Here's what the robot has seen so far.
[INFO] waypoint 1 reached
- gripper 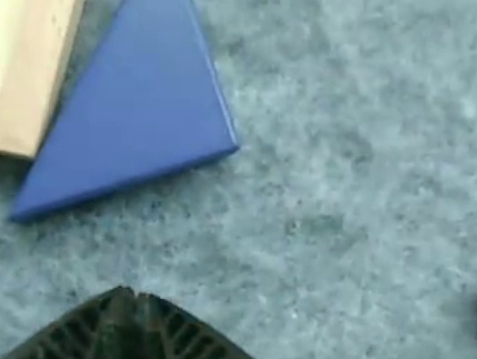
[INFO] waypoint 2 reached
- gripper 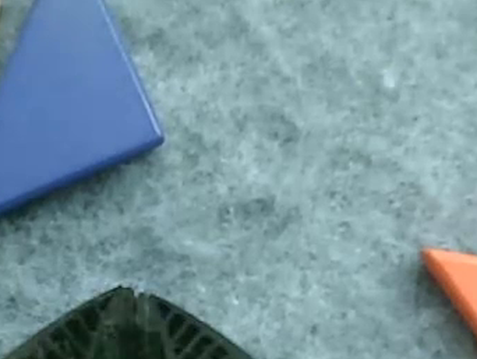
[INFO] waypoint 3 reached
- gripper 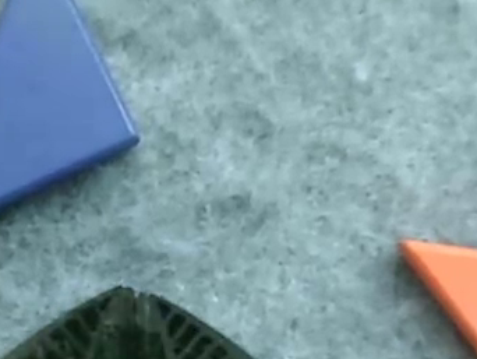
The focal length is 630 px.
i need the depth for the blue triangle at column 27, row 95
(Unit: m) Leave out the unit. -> 0.12
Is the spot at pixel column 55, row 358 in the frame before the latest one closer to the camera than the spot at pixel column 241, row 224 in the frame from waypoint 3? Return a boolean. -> True
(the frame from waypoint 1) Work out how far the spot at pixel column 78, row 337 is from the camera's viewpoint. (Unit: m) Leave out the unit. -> 0.11
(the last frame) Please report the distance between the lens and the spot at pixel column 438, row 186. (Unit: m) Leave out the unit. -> 0.14
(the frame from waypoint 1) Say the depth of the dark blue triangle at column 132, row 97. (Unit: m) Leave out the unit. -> 0.12
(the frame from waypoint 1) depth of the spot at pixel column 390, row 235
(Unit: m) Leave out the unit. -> 0.13
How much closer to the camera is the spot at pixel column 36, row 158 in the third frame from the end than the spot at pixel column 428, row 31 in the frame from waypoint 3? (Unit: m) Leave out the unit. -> 0.02
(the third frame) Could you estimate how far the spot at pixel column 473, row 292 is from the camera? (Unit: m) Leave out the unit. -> 0.13
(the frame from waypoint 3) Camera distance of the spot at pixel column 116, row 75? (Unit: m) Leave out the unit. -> 0.13
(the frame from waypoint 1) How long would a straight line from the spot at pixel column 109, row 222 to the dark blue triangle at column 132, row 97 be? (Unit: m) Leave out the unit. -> 0.03
